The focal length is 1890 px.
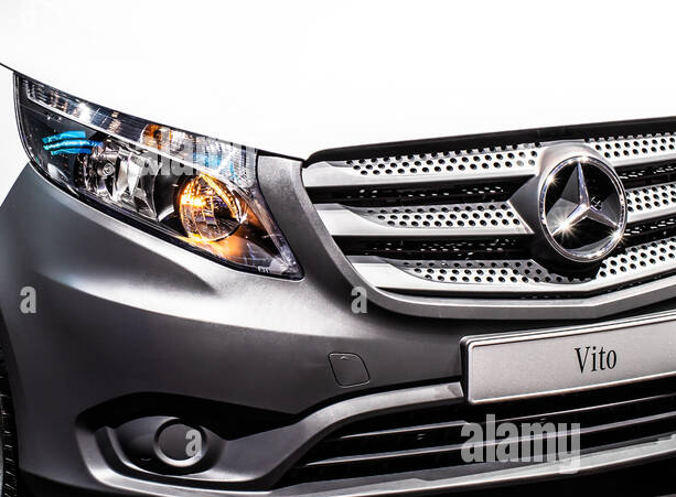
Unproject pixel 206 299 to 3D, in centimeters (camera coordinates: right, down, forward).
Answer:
(-24, 9, 342)

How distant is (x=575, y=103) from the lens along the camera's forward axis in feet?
12.0

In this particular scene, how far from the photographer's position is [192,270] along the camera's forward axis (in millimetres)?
3423

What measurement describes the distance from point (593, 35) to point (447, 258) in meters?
0.63

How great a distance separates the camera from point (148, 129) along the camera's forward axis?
3491 mm

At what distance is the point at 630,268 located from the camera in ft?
12.2

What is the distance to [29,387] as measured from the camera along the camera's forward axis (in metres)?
3.62

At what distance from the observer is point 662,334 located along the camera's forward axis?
12.2ft

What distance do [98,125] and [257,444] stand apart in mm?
669

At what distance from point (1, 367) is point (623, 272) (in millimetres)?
1231

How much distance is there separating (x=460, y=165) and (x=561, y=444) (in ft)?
1.93

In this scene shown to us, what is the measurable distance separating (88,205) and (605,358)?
1029 millimetres

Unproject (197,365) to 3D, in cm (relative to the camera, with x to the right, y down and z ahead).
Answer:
(-25, 21, 343)

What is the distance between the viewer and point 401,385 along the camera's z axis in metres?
3.51

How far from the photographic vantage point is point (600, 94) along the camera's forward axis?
370 centimetres

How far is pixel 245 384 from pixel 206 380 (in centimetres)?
7

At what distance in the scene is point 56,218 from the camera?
11.5ft

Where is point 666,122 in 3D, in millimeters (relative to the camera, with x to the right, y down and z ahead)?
(641, -247, 3748)
